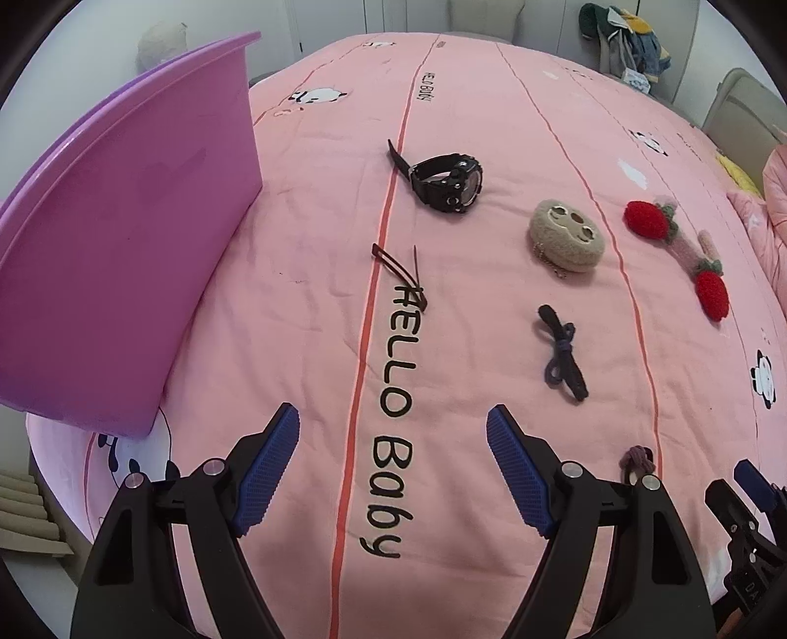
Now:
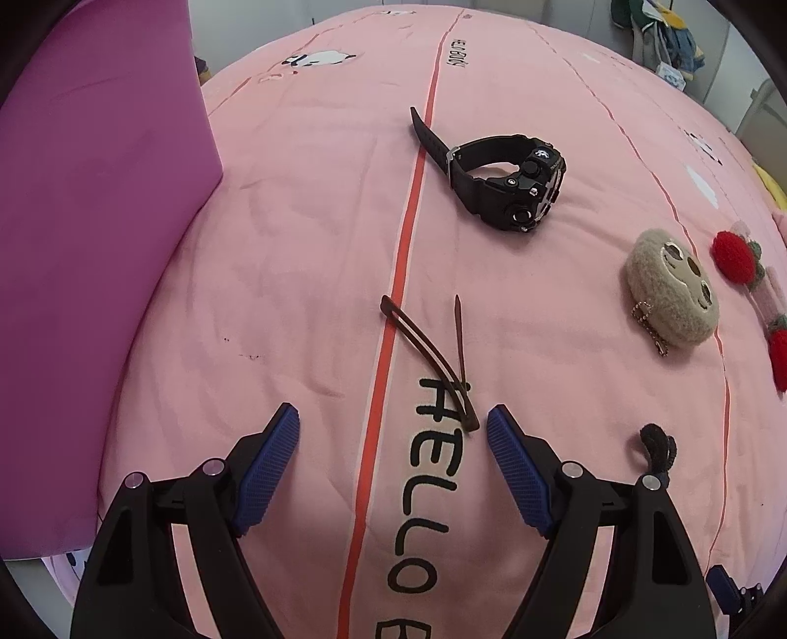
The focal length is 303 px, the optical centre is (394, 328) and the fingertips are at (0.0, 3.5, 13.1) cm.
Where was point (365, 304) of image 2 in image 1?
[363, 252]
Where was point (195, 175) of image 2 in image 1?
[243, 180]
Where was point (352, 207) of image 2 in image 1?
[353, 204]
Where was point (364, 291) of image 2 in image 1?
[363, 246]
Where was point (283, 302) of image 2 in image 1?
[315, 252]
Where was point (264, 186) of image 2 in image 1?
[295, 192]
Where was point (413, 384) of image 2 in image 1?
[391, 288]
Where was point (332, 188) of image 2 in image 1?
[340, 193]
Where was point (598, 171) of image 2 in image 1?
[522, 171]
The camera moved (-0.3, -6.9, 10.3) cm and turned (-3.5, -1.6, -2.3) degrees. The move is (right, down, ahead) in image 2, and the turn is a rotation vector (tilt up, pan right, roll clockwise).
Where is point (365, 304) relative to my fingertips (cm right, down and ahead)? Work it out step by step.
Match in image 1: (363, 252)
Lens distortion: small
Without the rotation = (363, 252) rotated by (3.5, 1.6, 2.3) degrees = (375, 231)
Shift in y = 231 - 304 = -73 px
Pixels from centre = 231 - 328 = -97 px
Depth = (focal length * move down - pixels from centre * move ahead) / shift = (303 * (-6.9) - (-97) * 10.3) / (-73) = (-2090.7 - (-999.1)) / (-73) = -1091.6 / (-73) = 15.0 cm
Right of the camera = (x - centre x) * depth / focal length = (365 - 394) * 15.0 / 303 = -1.4 cm
Down from the camera = (y - centre y) * depth / focal length = (304 - 328) * 15.0 / 303 = -1.2 cm
Offset = (right, down, depth) - fingertips = (-1.4, -1.2, 15.0) - (0.0, 3.5, 13.1) = (-1.4, -4.7, 1.9) cm
Between the fingers? no
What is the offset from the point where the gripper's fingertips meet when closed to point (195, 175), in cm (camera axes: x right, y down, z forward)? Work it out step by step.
Match in image 1: (243, 180)
Lens distortion: too large to triangulate
Depth by eye ~ 15.3 cm
Right of the camera ~ -13.5 cm
Down from the camera ~ -10.4 cm
Offset = (right, down, depth) - fingertips = (-13.5, -10.4, 15.3) - (0.0, 3.5, 13.1) = (-13.5, -13.9, 2.2) cm
Between the fingers? no
